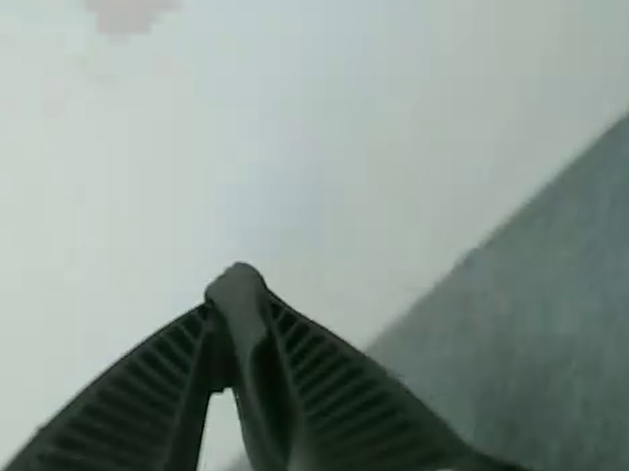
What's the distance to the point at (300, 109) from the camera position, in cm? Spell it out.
Forty-nine centimetres
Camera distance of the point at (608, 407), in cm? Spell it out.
Forty-two centimetres
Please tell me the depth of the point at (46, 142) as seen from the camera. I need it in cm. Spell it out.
Forty-one centimetres
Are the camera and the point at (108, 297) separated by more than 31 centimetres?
Yep
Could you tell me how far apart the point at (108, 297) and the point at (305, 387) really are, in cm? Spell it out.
Forty centimetres
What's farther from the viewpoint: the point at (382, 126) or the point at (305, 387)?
The point at (382, 126)
